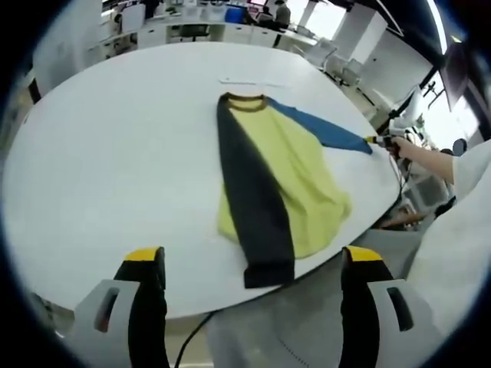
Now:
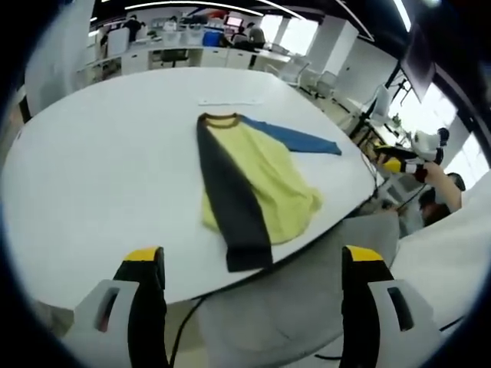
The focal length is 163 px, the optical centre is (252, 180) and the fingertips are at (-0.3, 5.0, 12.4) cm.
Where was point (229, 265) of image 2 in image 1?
[246, 281]
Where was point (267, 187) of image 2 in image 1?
[295, 189]
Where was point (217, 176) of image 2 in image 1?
[238, 172]
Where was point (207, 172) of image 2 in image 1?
[227, 165]
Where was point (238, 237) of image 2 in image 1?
[260, 250]
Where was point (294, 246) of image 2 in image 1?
[318, 260]
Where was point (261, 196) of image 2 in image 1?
[288, 200]
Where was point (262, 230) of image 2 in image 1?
[287, 242]
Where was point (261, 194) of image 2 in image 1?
[288, 197]
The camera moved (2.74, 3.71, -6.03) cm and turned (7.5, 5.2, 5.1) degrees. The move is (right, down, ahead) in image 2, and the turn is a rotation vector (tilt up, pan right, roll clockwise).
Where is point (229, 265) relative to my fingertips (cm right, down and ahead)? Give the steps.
Same point in image 1: (246, 281)
Lens distortion: too large to triangulate
Depth by eye ≈ 26.0 cm
Right of the camera ≈ -4.0 cm
Down from the camera ≈ 15.0 cm
Offset = (right, down, depth) − fingertips = (-4.0, 15.0, 26.0) − (-0.3, 5.0, 12.4) = (-3.7, 10.0, 13.6) cm
Between the fingers? no
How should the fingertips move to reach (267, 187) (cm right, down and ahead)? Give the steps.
Same point in image 1: (295, 189)
Lens distortion: small
Corrected for the turn = (295, 189) rotated by (-7.5, -5.2, -5.1) degrees = (282, 207)
Disparity in y = 207 − 187 = 20 px
Pixels from centre = 207 − 180 = 27 px
Depth = (focal length × move down − pixels from centre × move ahead) / disparity = (163 × 3.71 − 27 × (-6.03)) / 20 = (604.73 − (-162.81)) / 20 = 767.54 / 20 = 38.4 cm
Right of the camera = (x − centre x) × depth / focal length = (267 − 252) × 38.4 / 163 = 3.5 cm
Down from the camera = (y − centre y) × depth / focal length = (187 − 180) × 38.4 / 163 = 1.6 cm
Offset = (right, down, depth) − fingertips = (3.5, 1.6, 38.4) − (-0.3, 5.0, 12.4) = (3.8, -3.4, 26.0) cm
Between the fingers? no
